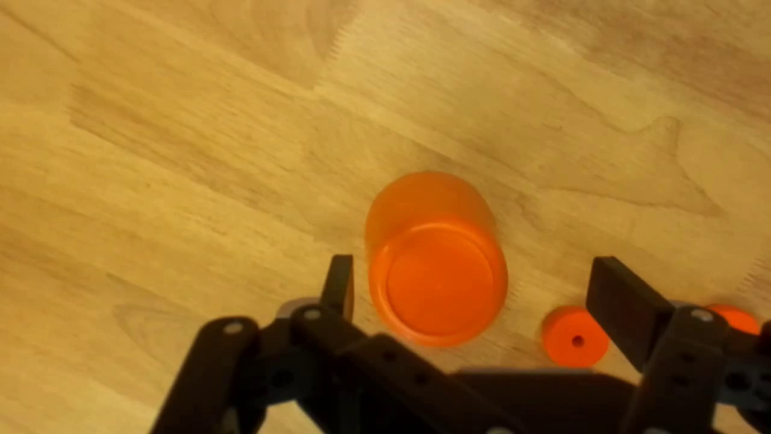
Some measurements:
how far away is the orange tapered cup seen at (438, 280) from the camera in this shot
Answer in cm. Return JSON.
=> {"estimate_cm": 17.5}
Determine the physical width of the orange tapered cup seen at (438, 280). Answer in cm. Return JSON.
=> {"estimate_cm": 5.4}
